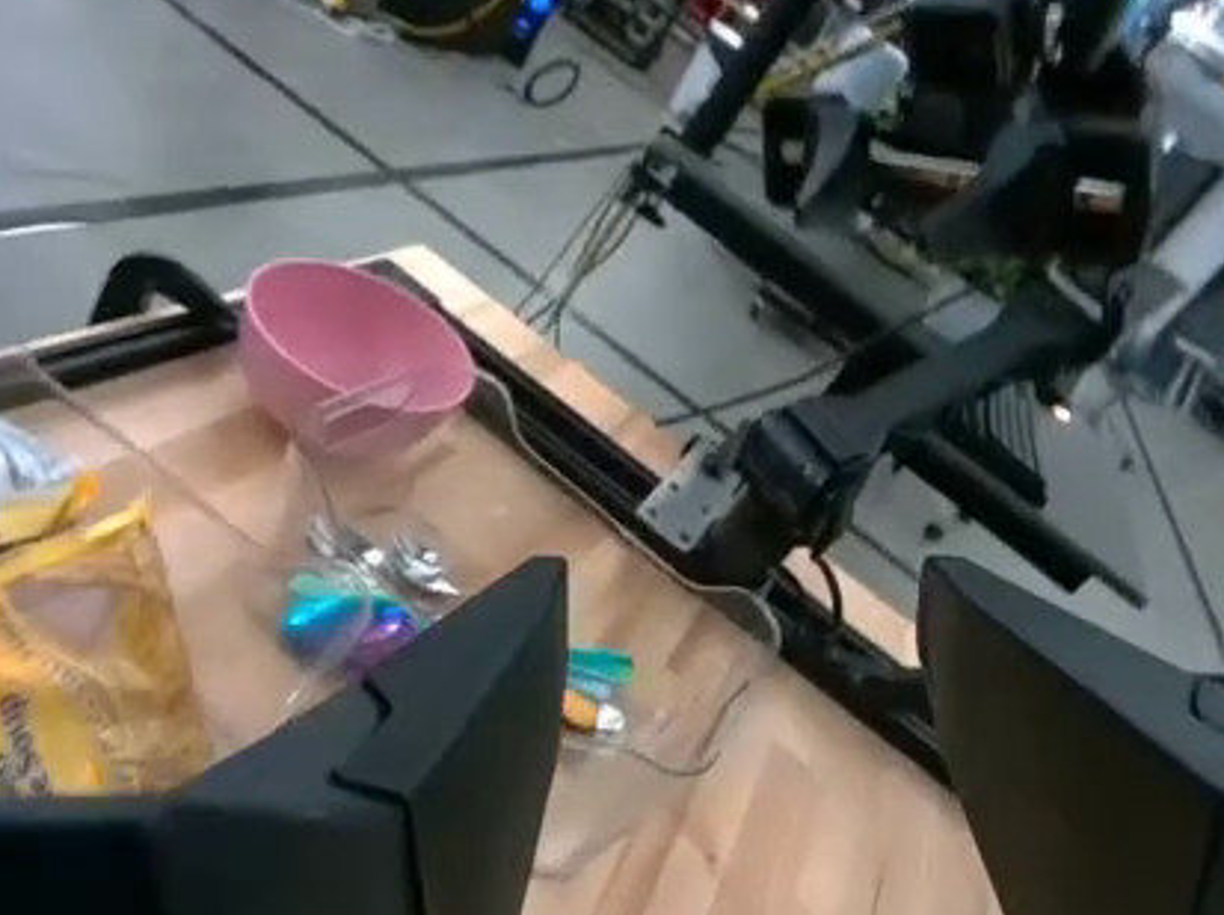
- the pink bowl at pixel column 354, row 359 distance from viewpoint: 65.6cm
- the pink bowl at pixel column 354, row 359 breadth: 14.6cm
